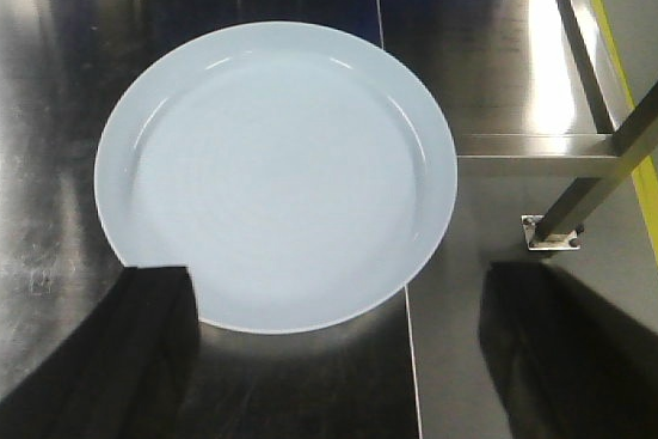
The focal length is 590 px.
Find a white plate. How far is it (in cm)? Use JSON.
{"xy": [276, 159], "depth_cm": 32.5}
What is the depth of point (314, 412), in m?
0.26
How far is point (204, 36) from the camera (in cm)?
34.7
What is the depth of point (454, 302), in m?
1.13
